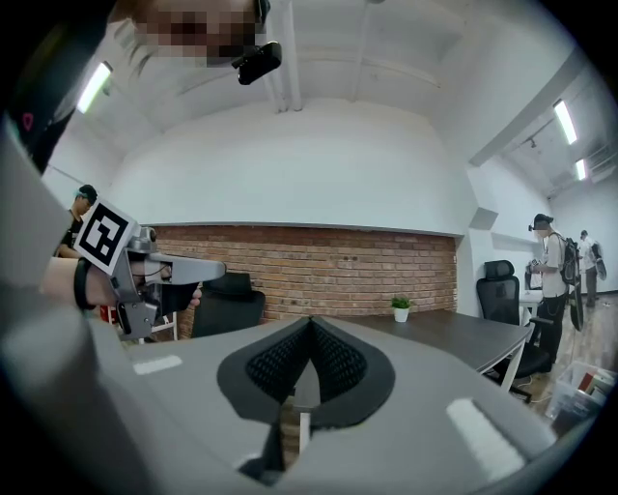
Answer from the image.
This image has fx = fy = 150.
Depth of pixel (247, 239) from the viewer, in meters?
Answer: 1.142m.
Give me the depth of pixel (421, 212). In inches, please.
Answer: 38.5in.
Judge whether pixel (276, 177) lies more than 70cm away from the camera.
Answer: Yes.
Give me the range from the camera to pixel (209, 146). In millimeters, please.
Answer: 1215mm.
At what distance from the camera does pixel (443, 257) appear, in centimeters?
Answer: 101.9cm.
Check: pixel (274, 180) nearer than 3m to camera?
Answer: Yes.
